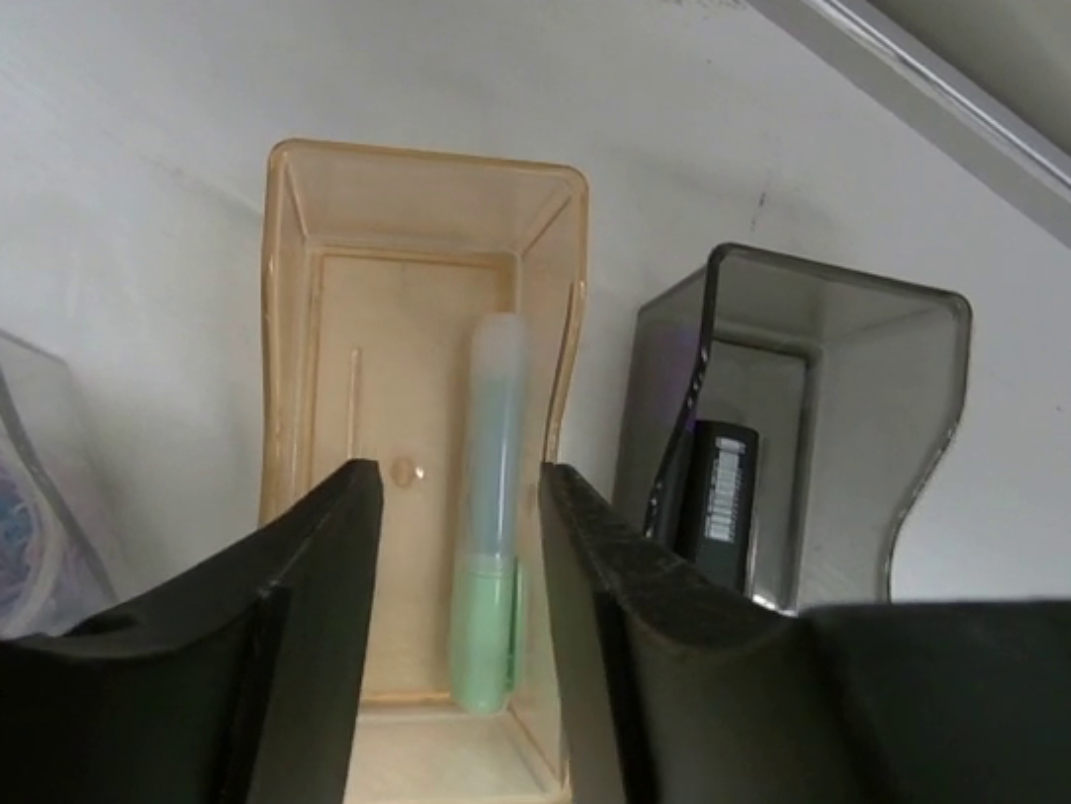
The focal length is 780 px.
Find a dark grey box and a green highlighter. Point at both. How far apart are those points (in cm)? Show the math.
Dark grey box: at (878, 362), depth ≈ 24.2 cm
Green highlighter: at (493, 402), depth ≈ 25.2 cm
Difference across the image ≈ 12.2 cm
Depth difference = 25.2 − 24.2 = 1.0 cm
Straight-line distance = √(difference across the image² + depth difference²) = √(12.2² + 1.0²) = 12.2 cm
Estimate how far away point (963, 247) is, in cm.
29.1
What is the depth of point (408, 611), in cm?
24.2
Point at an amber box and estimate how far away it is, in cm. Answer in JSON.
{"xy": [303, 303], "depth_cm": 24.5}
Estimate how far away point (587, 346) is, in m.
0.262
